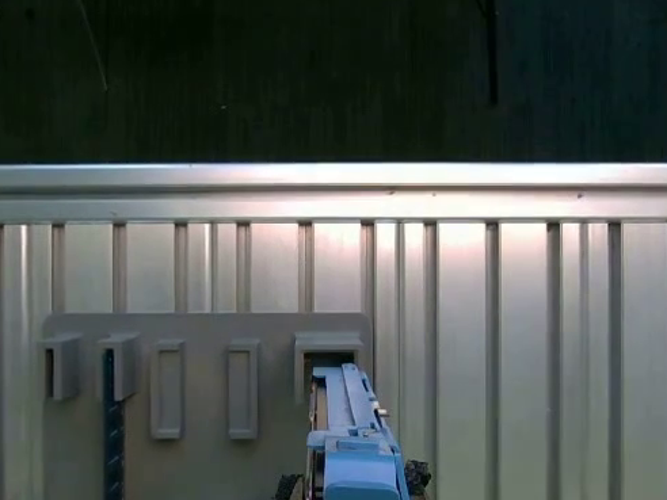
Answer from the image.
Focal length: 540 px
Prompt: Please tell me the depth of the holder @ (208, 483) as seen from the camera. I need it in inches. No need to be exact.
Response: 13

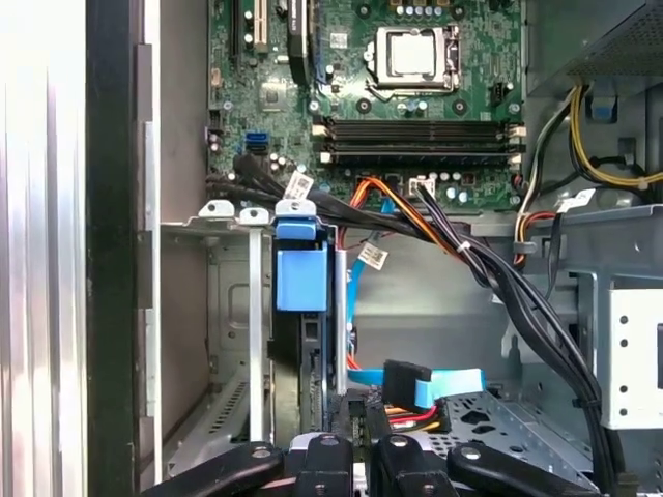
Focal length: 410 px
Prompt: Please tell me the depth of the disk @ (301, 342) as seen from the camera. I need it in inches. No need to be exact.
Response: 7

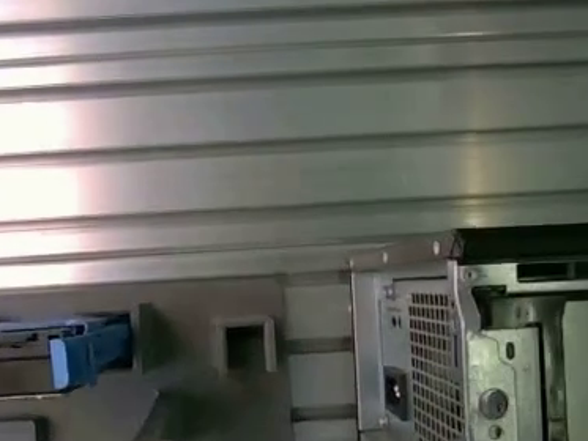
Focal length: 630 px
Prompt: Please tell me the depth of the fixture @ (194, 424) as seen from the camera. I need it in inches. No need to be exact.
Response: 14

